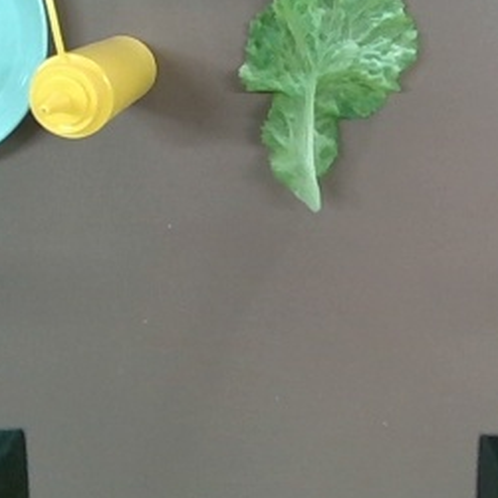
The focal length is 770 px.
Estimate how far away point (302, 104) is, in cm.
54.2
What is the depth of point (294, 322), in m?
0.609
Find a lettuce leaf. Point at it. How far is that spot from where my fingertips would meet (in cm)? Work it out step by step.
Where the fingertips would meet: pixel (259, 453), depth ≈ 16.4 cm
Lettuce leaf: pixel (326, 70), depth ≈ 53.9 cm
Ahead = object depth - fingertip depth = 53.9 - 16.4 = 37.5 cm
Right of the fingertips ≈ 2.2 cm
Down from the fingertips ≈ -13.2 cm
Distance = sqrt(ahead^2 + right^2 + down^2) = sqrt(37.5^2 + 2.2^2 + (-13.2)^2) = 39.8 cm
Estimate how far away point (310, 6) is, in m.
0.533
